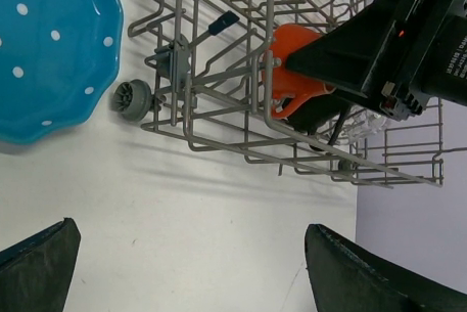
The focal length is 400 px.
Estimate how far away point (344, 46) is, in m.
0.30
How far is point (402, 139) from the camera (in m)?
0.77
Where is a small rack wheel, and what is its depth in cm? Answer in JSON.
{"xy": [133, 97], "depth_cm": 32.3}
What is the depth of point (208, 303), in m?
0.45
